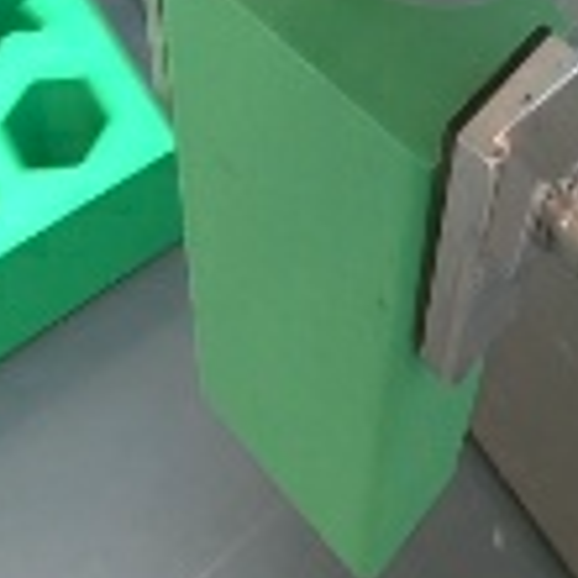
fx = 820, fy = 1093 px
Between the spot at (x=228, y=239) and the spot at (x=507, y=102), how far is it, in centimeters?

6.6 centimeters

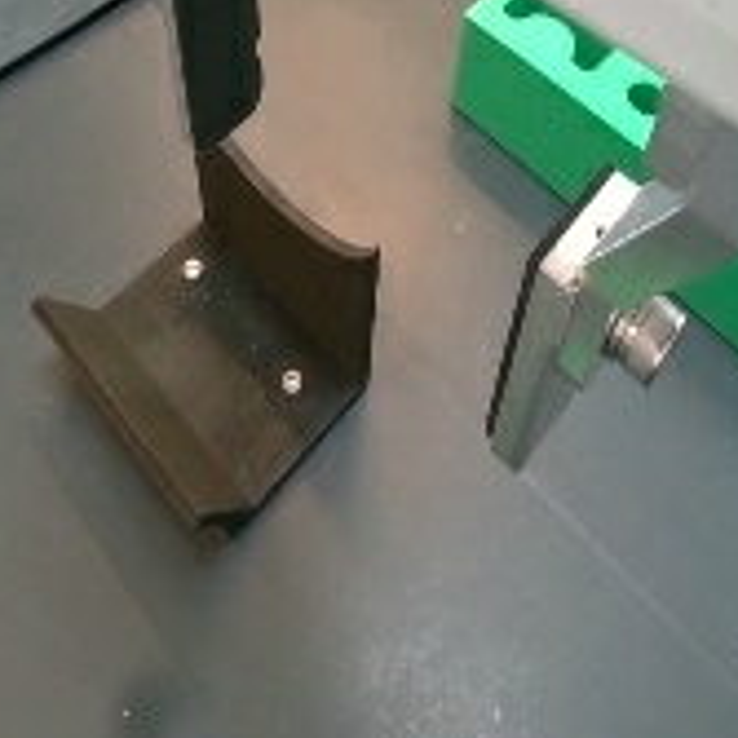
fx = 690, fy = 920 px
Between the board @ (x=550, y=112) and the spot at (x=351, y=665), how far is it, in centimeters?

25.0 centimeters

